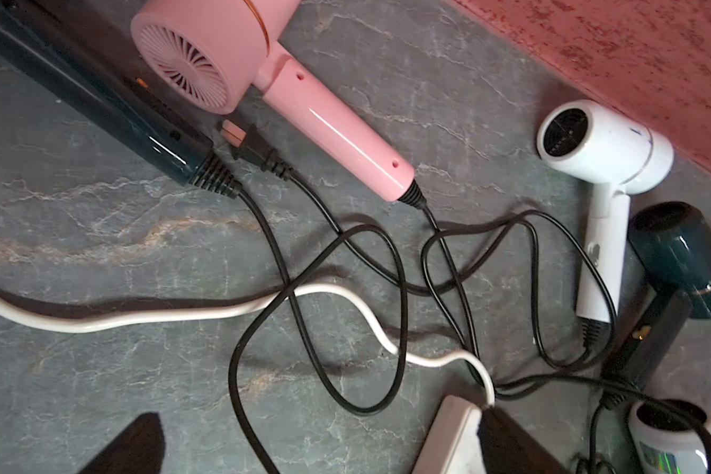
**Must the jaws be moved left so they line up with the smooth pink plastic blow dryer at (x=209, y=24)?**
yep

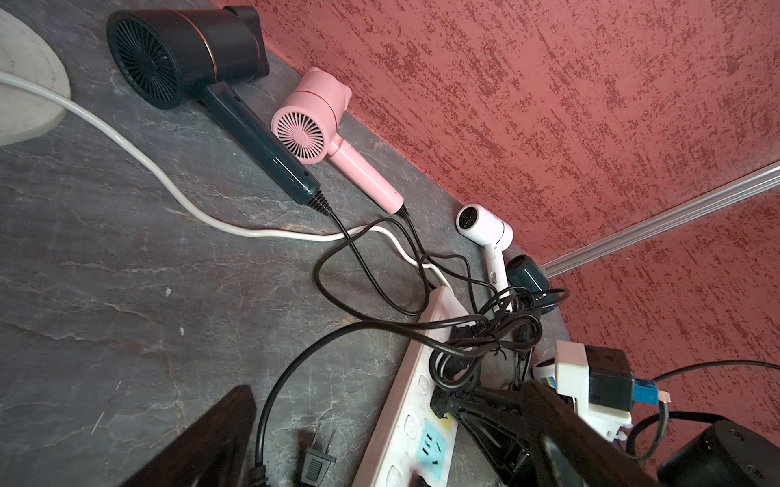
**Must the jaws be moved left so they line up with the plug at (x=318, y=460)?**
yep

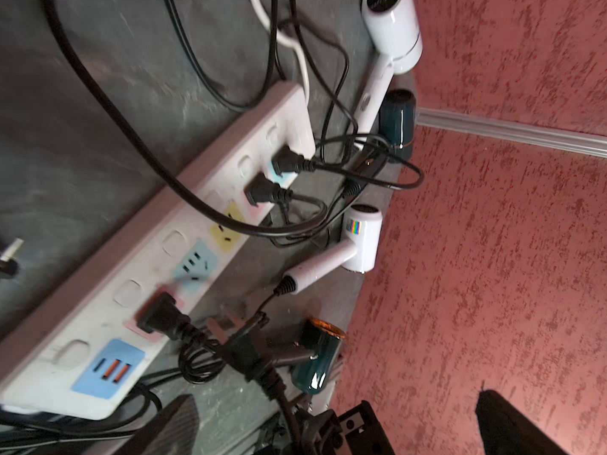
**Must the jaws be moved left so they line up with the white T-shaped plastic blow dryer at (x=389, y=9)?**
nope

